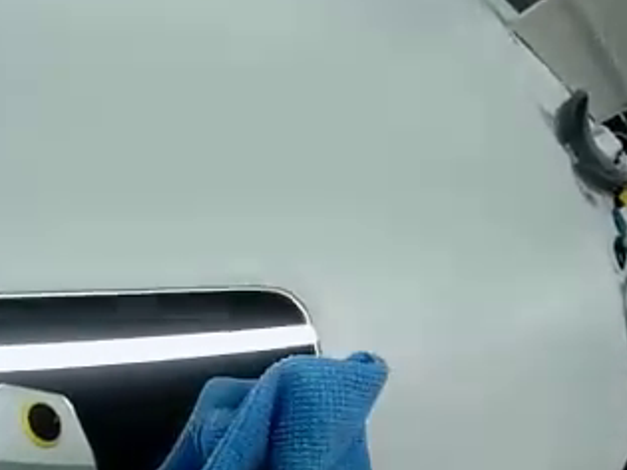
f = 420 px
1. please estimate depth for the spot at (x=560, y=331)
32 centimetres
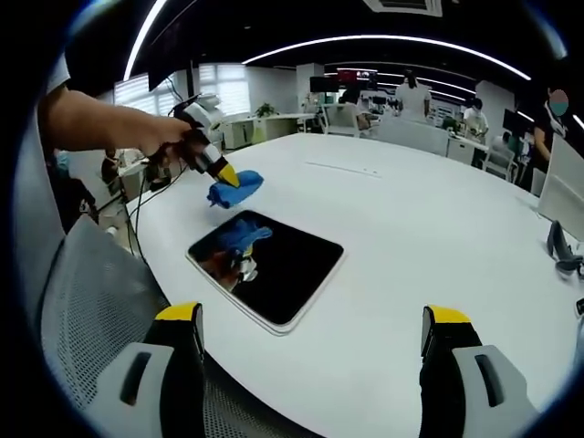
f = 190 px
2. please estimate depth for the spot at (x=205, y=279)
25 centimetres
